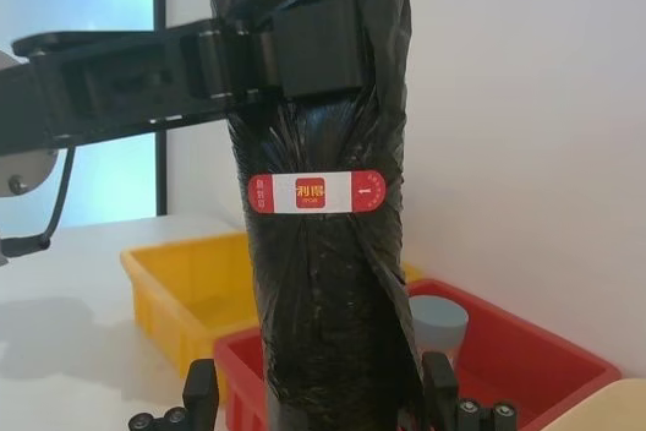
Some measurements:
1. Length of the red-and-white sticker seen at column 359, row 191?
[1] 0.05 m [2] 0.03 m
2
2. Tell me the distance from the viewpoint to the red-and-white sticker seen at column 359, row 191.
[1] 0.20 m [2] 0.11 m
2
